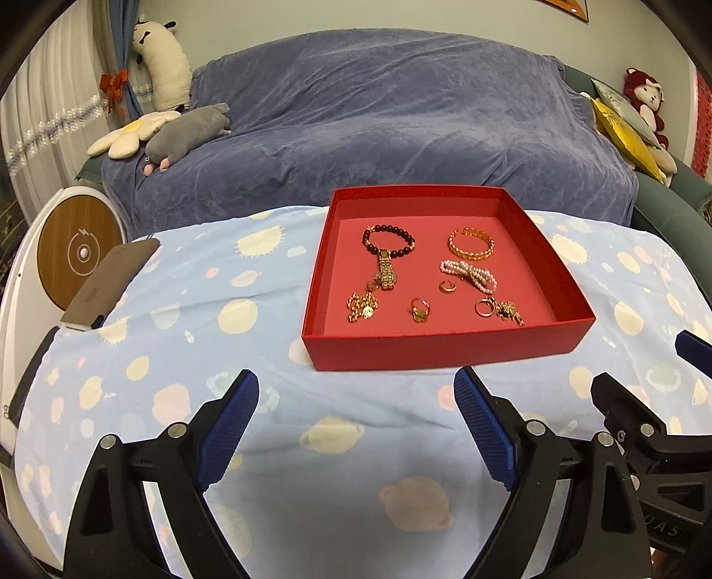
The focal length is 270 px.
How far is the point at x=560, y=277 located from the blue patterned tablecloth at x=178, y=311?
~41 centimeters
Give the depth of the blue patterned tablecloth at x=178, y=311 relative to the camera.
~27 centimeters
The point at x=311, y=266 and the point at x=440, y=118: distance?
~90 centimeters
Which of these is closer to the viewer: the point at x=298, y=491 or the point at x=348, y=258?
the point at x=298, y=491
